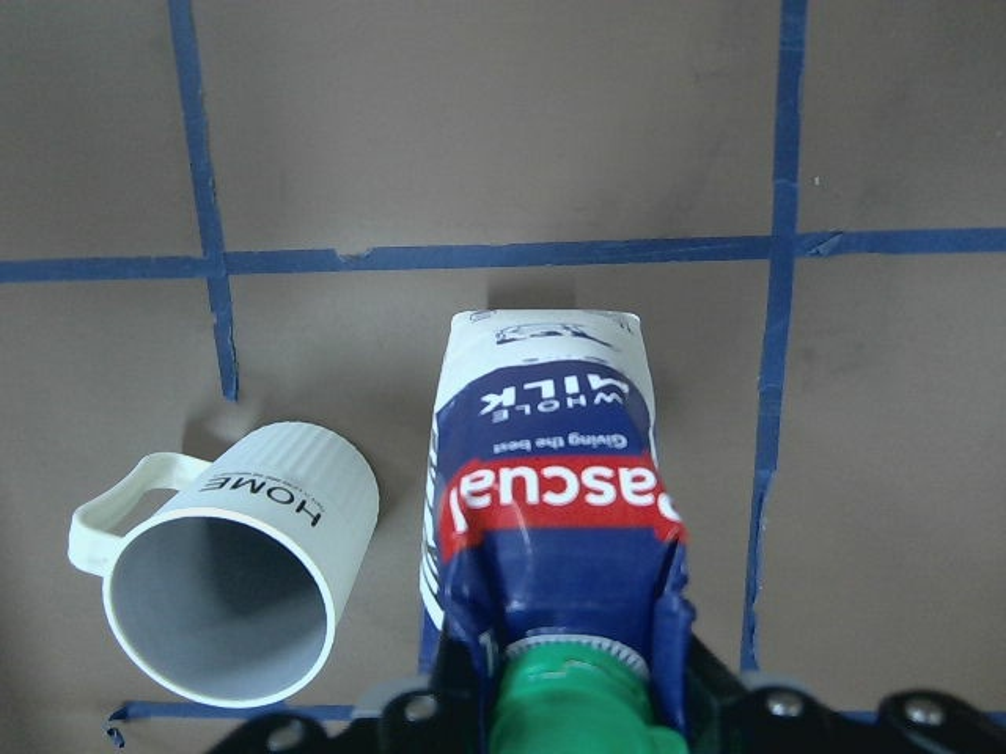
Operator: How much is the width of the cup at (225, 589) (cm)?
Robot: 11.6
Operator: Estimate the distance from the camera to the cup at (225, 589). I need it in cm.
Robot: 31.7
